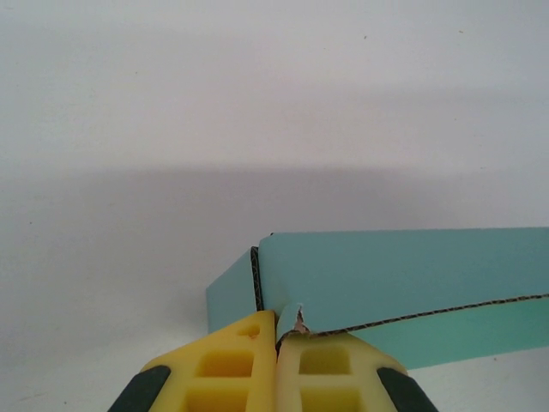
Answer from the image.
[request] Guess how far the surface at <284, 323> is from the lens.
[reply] 3.1 in
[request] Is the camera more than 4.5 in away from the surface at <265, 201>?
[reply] yes
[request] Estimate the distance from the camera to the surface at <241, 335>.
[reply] 3.1 in
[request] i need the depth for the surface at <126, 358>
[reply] 6.4 in
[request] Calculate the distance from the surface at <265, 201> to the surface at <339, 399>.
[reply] 6.2 in
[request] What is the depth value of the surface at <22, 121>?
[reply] 7.1 in
